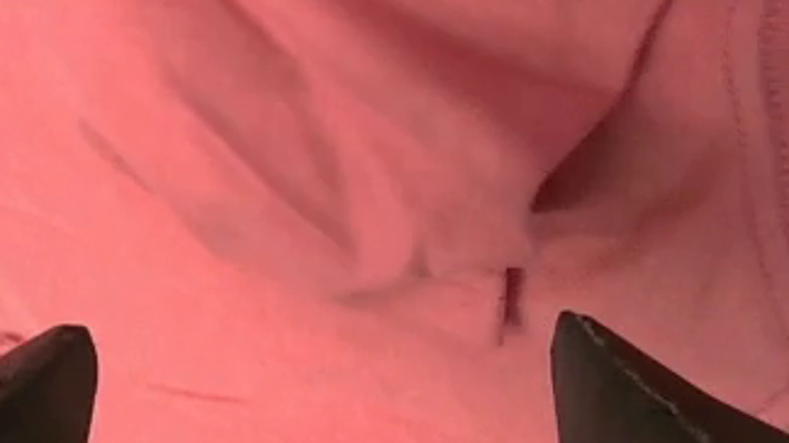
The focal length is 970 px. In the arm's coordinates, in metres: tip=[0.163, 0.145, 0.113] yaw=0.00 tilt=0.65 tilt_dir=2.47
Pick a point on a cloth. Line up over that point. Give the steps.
Cloth: pixel (288, 8)
Where the gripper would land: (533, 138)
Offset right in the image ≈ -0.062 m
Offset up in the image ≈ 0.023 m
Image right, in the arm's axes = (cos(yaw), sin(yaw)) = (cos(0.00), sin(0.00)) = (1.000, 0.000)
Image up, in the arm's axes = (-sin(yaw), cos(yaw)) = (0.000, 1.000)
Move = offset right × image right + offset up × image up = -0.062 × (1.000, 0.000) + 0.023 × (0.000, 1.000) = (-0.062, 0.023) m
Target = tip + move = (0.163, 0.145) + (-0.062, 0.023) = (0.101, 0.168) m
Length of the move = √((-0.062)² + 0.023²) = 0.066 m
Lined up to begin with (within 0.02 m)? 0.066 ≥ 0.02, so no
